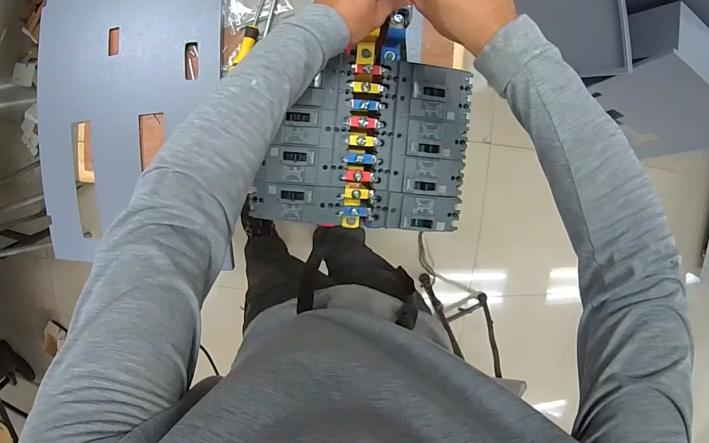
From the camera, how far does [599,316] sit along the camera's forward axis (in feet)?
0.794

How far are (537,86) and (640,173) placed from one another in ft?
0.348

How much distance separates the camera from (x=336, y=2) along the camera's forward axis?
1.090ft

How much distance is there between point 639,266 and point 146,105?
0.685 m

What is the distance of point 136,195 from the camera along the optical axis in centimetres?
26.2

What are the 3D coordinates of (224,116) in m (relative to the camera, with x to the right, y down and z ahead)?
(-0.108, -0.084, 0.294)

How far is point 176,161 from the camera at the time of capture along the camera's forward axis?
0.278 m

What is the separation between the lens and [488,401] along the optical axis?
25.7 centimetres

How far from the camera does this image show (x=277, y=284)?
0.708m

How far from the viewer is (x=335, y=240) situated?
1.123 m

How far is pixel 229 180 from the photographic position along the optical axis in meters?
0.303

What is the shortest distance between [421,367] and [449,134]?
1.028ft

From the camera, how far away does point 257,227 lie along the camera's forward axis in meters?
1.211

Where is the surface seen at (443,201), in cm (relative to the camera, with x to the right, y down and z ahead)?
(12.3, -2.7, 52.1)

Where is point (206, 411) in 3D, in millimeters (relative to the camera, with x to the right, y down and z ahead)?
(-85, 111, 191)

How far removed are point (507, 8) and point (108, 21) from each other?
644 millimetres
